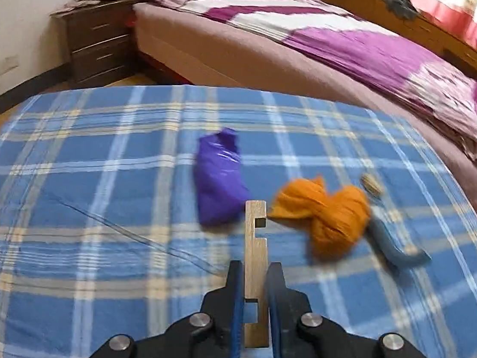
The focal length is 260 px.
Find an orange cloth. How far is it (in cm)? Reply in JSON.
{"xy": [338, 217], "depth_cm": 16.5}
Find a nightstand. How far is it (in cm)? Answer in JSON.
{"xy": [100, 46], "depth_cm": 107.7}
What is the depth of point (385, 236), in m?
0.176
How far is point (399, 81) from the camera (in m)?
0.629
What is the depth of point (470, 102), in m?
0.777
